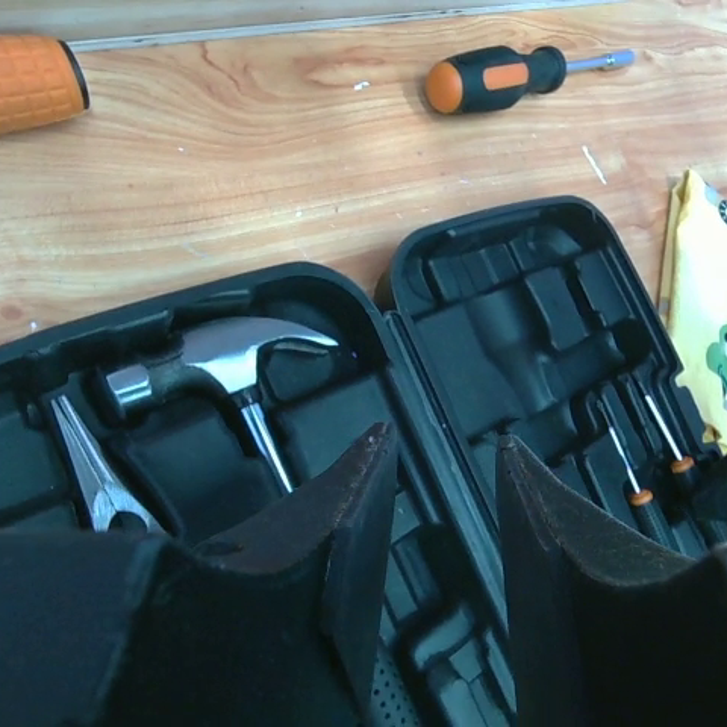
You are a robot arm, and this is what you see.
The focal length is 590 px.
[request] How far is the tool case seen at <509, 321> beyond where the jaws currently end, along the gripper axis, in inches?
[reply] ~4.4 in.
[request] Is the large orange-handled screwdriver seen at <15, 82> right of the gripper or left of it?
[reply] Left.
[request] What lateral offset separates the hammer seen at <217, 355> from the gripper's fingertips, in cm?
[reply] Left 7.4 cm.
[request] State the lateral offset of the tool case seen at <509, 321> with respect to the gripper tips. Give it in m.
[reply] Right 0.027 m.
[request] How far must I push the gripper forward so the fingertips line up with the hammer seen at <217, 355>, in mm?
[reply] ~42 mm.
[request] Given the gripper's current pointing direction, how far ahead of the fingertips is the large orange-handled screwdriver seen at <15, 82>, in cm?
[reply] ~9.5 cm.
